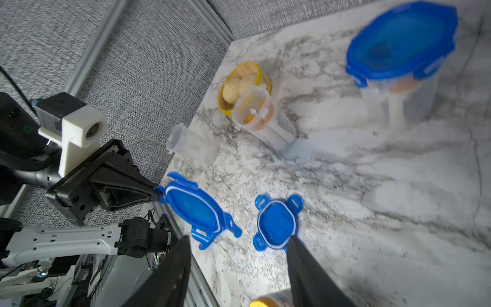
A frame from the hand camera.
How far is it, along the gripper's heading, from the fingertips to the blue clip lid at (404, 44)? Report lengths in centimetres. 14.8
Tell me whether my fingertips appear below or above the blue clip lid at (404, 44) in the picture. below
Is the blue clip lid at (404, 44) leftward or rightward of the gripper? right
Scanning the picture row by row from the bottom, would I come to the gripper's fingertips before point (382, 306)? no
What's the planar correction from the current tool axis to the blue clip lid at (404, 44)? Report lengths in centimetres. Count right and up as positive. [17.4, 9.9]
